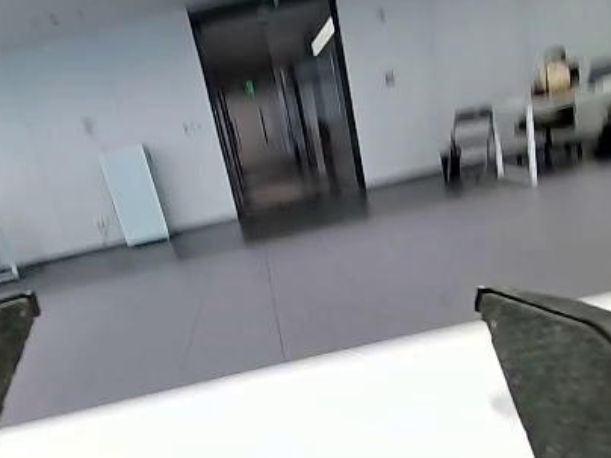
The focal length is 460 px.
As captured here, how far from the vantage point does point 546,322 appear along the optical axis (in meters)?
0.077

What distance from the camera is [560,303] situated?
7.9cm

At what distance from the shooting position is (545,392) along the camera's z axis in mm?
78

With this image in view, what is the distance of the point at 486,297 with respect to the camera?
0.097 metres

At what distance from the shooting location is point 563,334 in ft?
0.241

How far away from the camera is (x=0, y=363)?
3.23 inches

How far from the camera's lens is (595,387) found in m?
0.067

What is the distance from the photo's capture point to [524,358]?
8.3cm
